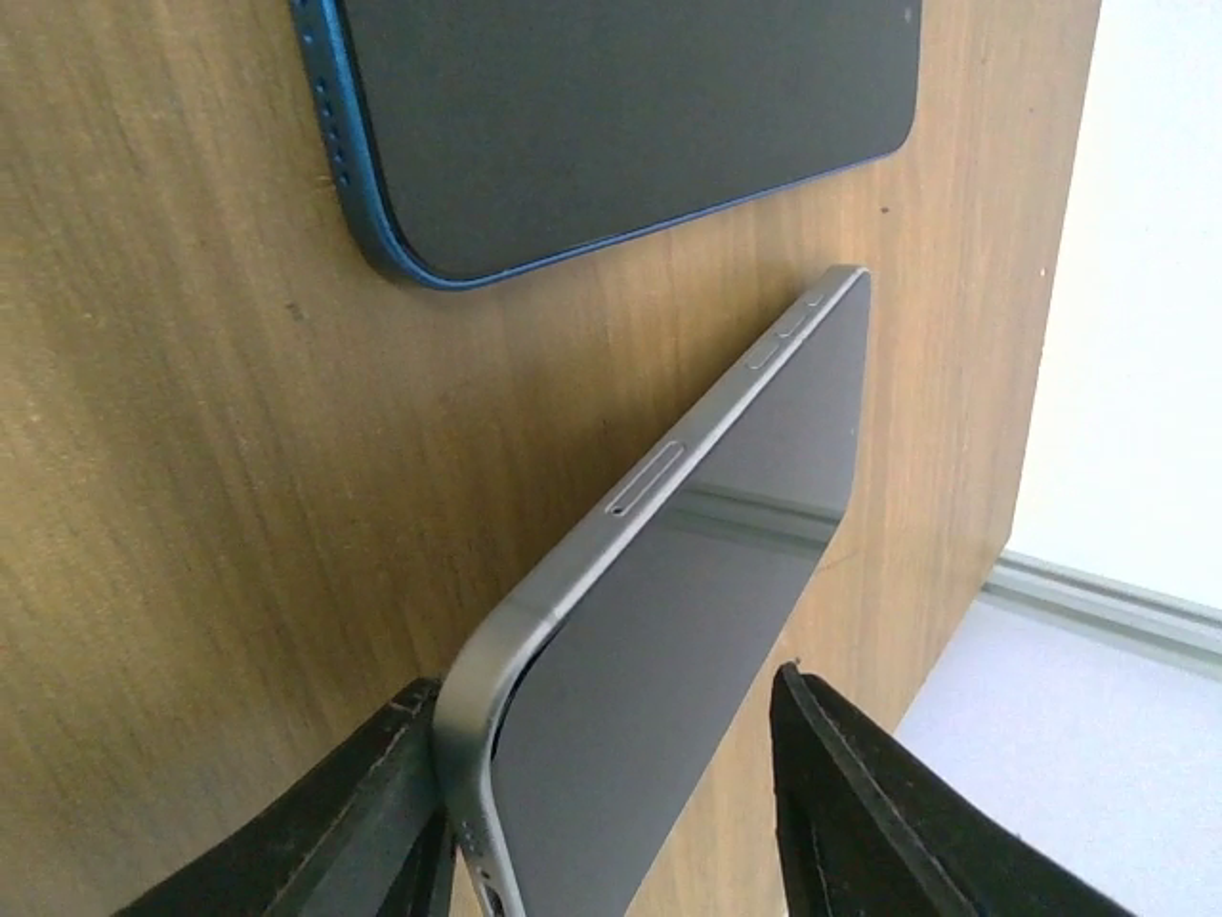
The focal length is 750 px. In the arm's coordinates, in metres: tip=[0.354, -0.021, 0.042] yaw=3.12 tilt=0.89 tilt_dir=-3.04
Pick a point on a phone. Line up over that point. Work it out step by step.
Phone: pixel (506, 138)
Going straight down, the gripper lands at: (597, 707)
Error right in the picture ≈ 0.008 m, ignoring height (the point only appears left of the landing spot because of the viewpoint)
Error up in the picture ≈ 0.070 m
Picture right, in the arm's axes = (cos(yaw), sin(yaw)) = (cos(3.12), sin(3.12)) = (-1.000, 0.022)
Picture up, in the arm's axes = (-sin(yaw), cos(yaw)) = (-0.022, -1.000)
Move = error right × picture right + error up × picture up = 0.008 × (-1.000, 0.022) + 0.070 × (-0.022, -1.000) = (-0.010, -0.070) m
New position = tip + move = (0.354, -0.021) + (-0.010, -0.070) = (0.344, -0.091) m
Length of the move = √((-0.010)² + (-0.070)²) = 0.071 m
Lined up to begin with (within 0.02 m)? 0.071 ≥ 0.02, so no
